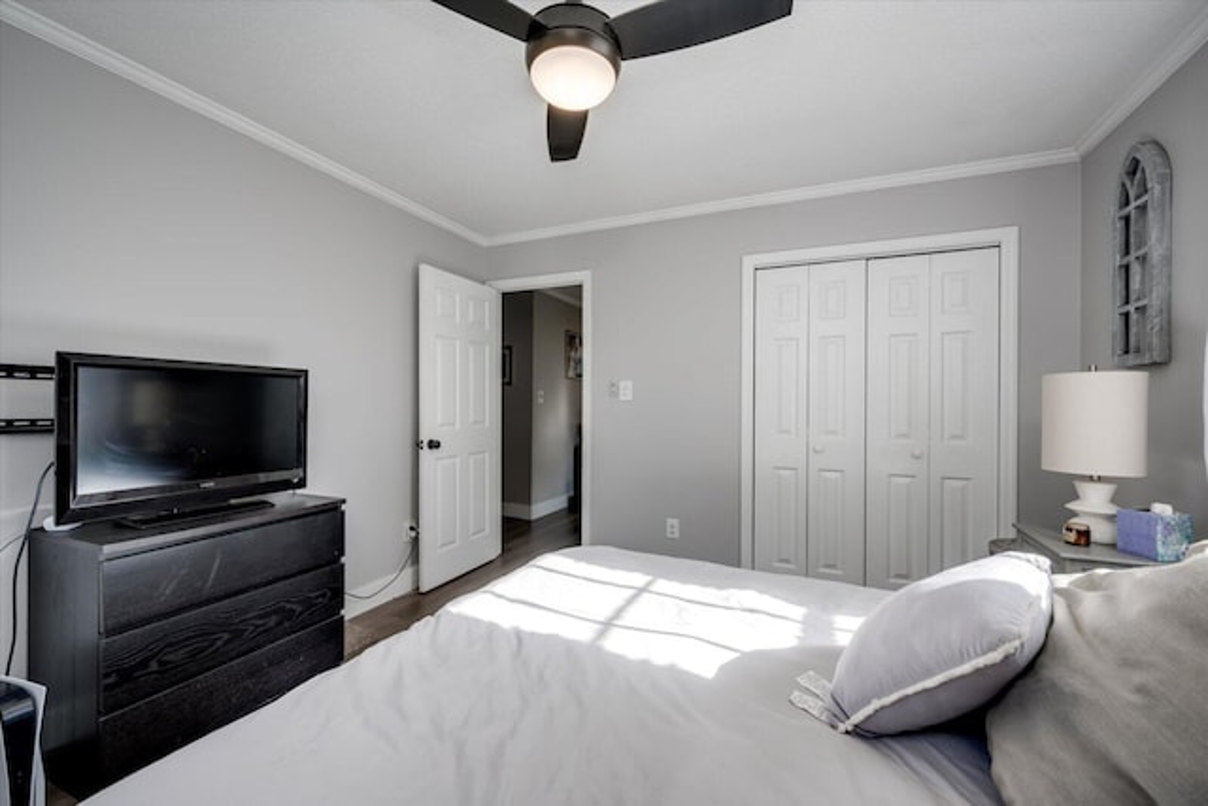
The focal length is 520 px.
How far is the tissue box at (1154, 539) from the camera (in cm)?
166.1
